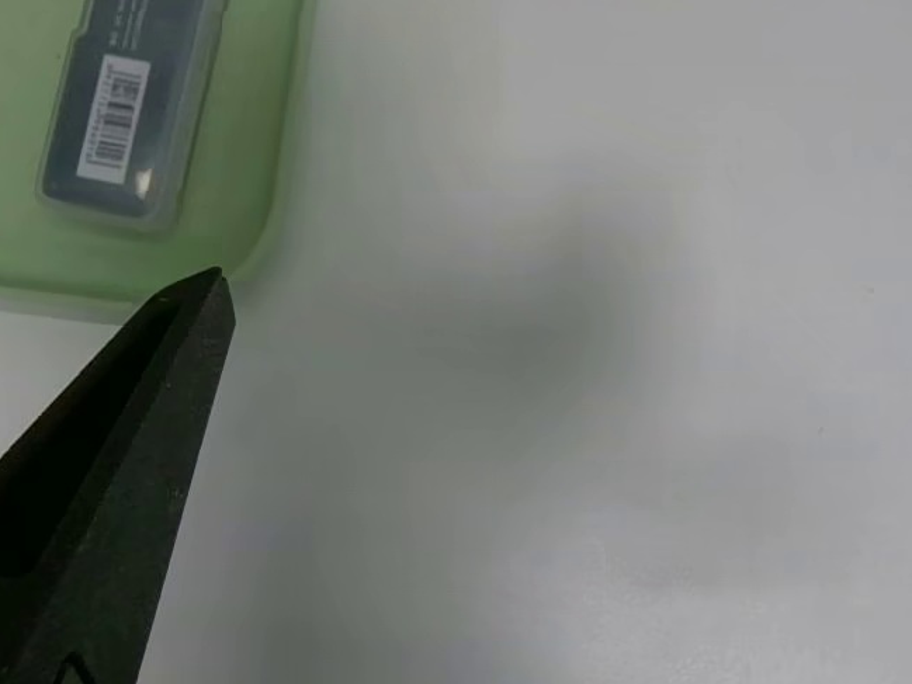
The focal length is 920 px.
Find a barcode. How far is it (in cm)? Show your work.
Location: (114, 117)
Edges: (100, 179), (127, 57)
Apparent size = √((127 - 100)² + (179 - 57)²) = 125 px
Actual size ≈ 3.4 cm
Depth = focal length × actual size / apparent size = 920 × 3.4 / 125 = 25.0 cm
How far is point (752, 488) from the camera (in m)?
0.252
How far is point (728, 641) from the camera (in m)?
0.248
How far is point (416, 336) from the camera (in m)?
0.256
